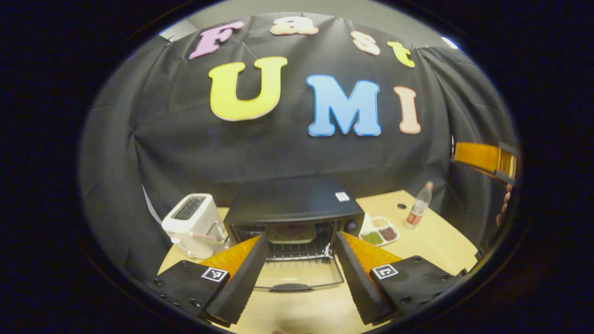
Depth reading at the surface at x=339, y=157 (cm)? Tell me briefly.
64.6 cm, roughly.
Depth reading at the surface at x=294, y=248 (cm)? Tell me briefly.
40.8 cm, roughly.
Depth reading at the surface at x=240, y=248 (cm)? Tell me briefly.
10.6 cm, roughly.
